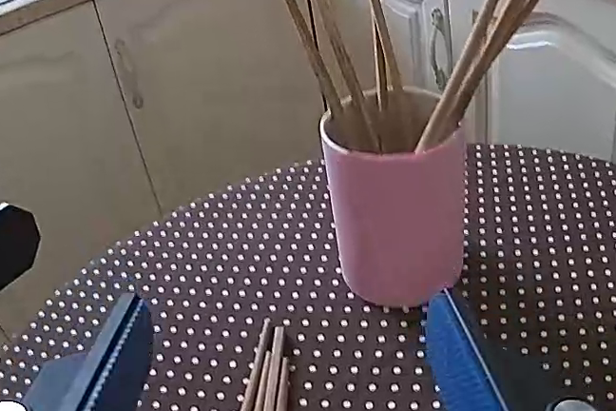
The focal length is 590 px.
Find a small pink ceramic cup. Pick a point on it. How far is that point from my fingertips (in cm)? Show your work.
Where the fingertips would meet: pixel (289, 321), depth ≈ 12.9 cm
Small pink ceramic cup: pixel (399, 207), depth ≈ 31.7 cm
Ahead = object depth - fingertip depth = 31.7 - 12.9 = 18.8 cm
Right of the fingertips ≈ 6.2 cm
Down from the fingertips ≈ -1.0 cm
Total distance = √(ahead² + right² + down²) = √(18.8² + 6.2² + (-1.0)²) = 19.8 cm
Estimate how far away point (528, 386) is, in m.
0.083
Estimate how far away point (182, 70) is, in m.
1.108
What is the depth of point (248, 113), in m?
1.218
